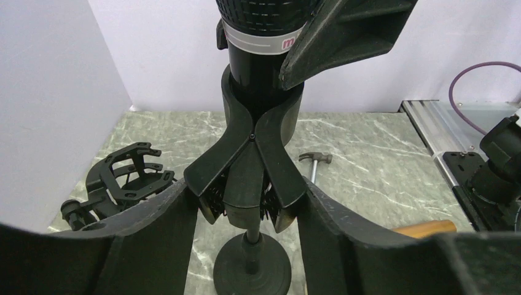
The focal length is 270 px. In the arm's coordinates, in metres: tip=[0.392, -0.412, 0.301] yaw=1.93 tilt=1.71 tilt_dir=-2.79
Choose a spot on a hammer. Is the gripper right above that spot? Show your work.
Hammer: at (315, 156)
Going straight down, the gripper lands at: (248, 180)
Gap right in the image ≈ 0.098 m
Gap up in the image ≈ 0.281 m
Image right, in the arm's axes = (cos(yaw), sin(yaw)) = (cos(1.93), sin(1.93)) = (-0.352, 0.936)
Image up, in the arm's axes = (-sin(yaw), cos(yaw)) = (-0.936, -0.352)
Move = gap right · image right + gap up · image up = 0.098 · (-0.352, 0.936) + 0.281 · (-0.936, -0.352) = (-0.298, -0.007) m
Target = tip + move = (0.392, -0.412) + (-0.298, -0.007) = (0.094, -0.419) m
Length of the move = √((-0.298)² + (-0.007)²) = 0.298 m
Lined up (within 0.02 m)? 0.298 ≥ 0.02, so no
